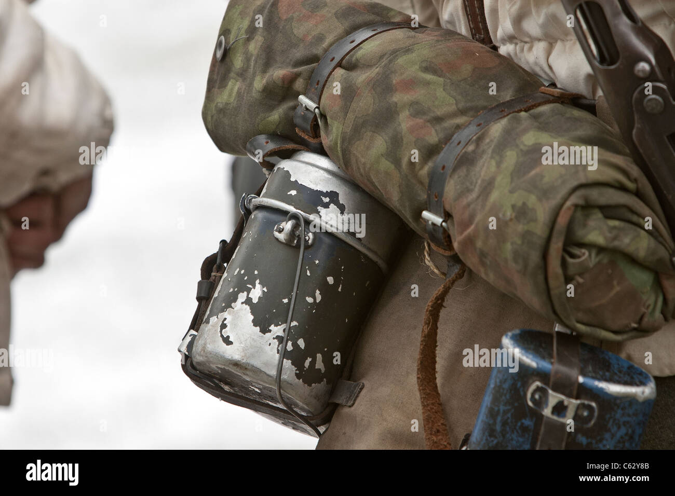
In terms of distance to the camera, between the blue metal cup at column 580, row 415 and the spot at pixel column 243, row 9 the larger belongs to the spot at pixel column 243, row 9.
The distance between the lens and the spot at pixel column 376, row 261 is 93.6 centimetres.
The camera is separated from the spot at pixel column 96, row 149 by 75.7 centimetres.
